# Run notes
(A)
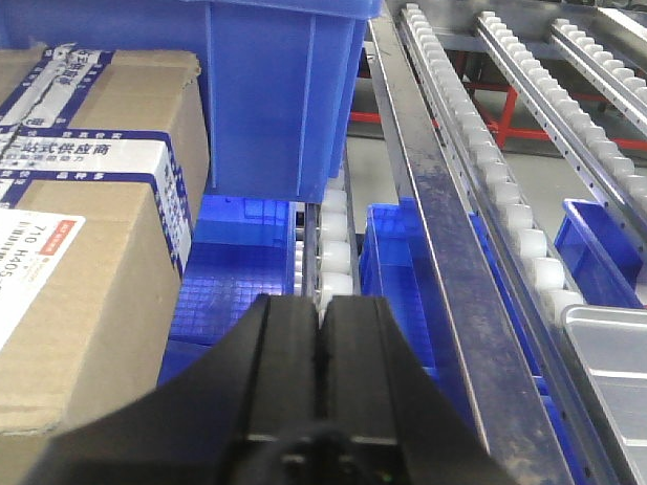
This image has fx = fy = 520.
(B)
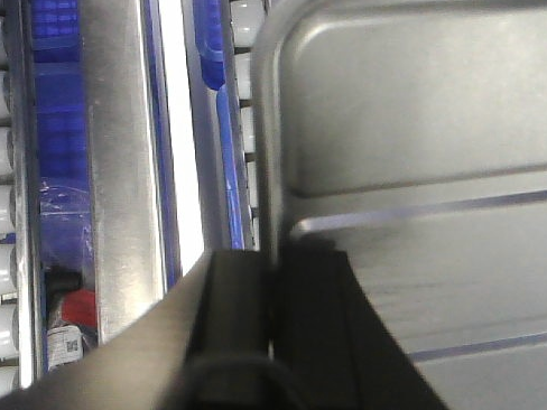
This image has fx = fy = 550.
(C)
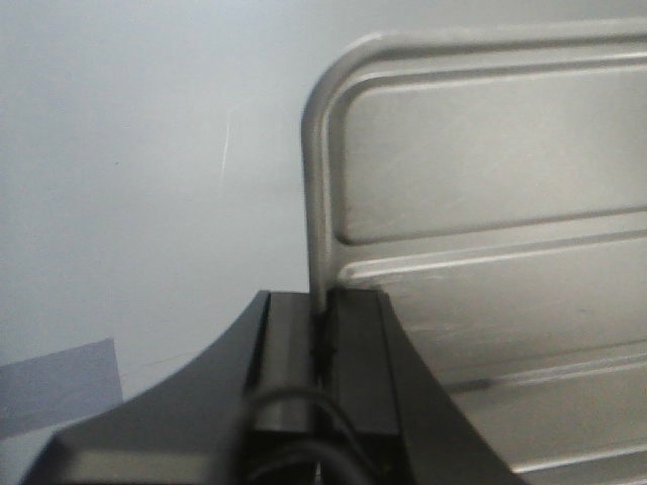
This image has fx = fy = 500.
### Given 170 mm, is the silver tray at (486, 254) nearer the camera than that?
yes

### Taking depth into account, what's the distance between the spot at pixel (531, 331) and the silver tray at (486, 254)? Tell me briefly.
It comes to 29 mm.

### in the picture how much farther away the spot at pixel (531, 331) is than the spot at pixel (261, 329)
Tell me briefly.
I'd say 39 mm.

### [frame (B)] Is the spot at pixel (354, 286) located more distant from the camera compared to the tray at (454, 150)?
no

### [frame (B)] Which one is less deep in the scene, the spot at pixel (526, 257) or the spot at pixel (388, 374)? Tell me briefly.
The spot at pixel (388, 374), by the look of it.

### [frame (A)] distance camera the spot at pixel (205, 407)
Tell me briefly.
I'd estimate 74 mm.

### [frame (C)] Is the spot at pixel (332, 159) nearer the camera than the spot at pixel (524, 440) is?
yes

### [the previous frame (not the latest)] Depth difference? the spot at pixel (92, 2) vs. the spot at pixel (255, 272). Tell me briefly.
The spot at pixel (92, 2) is 177 mm farther back.

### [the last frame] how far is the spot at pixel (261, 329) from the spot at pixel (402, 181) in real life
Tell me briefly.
approx 47 mm

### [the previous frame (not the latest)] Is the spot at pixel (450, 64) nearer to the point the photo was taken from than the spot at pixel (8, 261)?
yes

